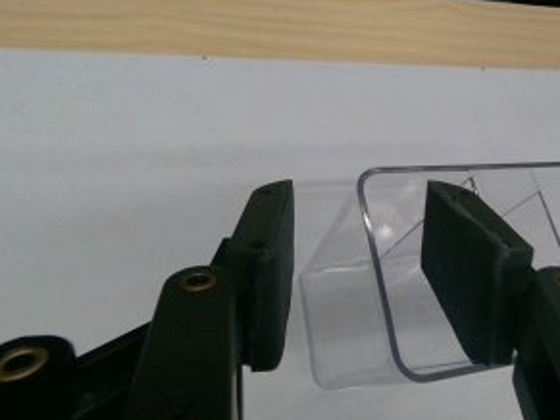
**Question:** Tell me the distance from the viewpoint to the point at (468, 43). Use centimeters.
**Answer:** 33.1

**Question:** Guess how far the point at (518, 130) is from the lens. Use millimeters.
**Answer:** 274

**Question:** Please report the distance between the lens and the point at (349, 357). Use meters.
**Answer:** 0.200

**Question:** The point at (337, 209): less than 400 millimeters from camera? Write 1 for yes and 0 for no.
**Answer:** 1

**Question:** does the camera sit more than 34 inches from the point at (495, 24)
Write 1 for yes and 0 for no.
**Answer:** 0

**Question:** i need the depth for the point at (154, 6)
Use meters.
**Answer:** 0.298

